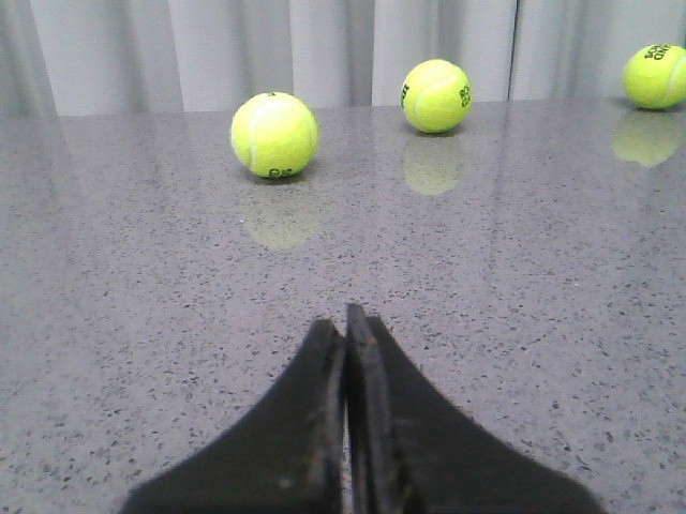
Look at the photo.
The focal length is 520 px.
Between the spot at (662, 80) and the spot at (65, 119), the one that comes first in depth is the spot at (662, 80).
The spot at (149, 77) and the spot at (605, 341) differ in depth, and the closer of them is the spot at (605, 341).
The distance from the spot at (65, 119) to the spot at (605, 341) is 65cm.
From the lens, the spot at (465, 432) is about 7cm away.
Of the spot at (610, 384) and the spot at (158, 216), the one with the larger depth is the spot at (158, 216).
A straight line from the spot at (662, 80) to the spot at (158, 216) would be 50cm long.
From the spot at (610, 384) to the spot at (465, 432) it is 16cm.
